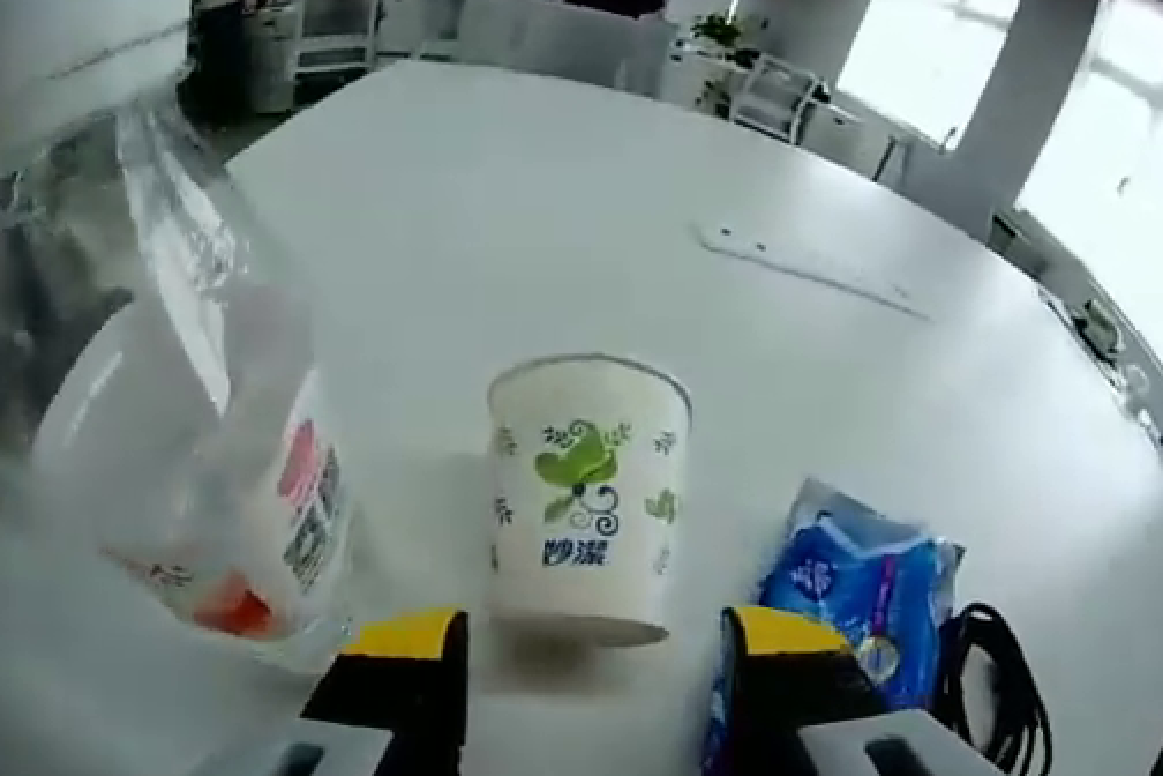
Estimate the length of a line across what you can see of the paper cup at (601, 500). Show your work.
True size: about 5.5 cm
Edges: (492, 500), (681, 500)
Size in the image = 681 - 492 = 189 px
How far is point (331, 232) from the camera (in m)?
0.27
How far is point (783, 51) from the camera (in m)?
3.85
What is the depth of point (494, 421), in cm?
15.5
